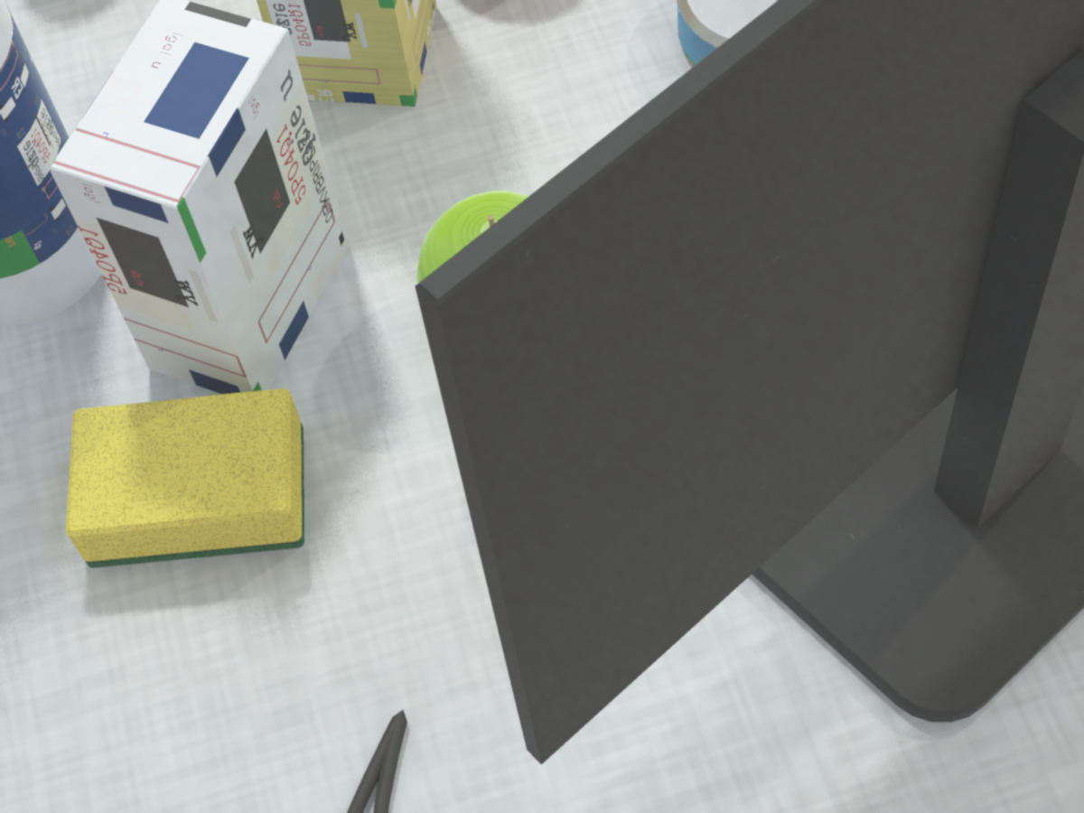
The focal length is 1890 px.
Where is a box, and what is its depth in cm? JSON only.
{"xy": [206, 196], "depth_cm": 76.9}
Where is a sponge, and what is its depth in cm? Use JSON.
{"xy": [186, 479], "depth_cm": 83.0}
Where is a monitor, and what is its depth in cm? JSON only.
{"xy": [790, 360], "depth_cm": 60.3}
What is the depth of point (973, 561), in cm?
81.1
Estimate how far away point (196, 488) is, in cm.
82.8
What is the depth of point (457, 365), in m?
0.447
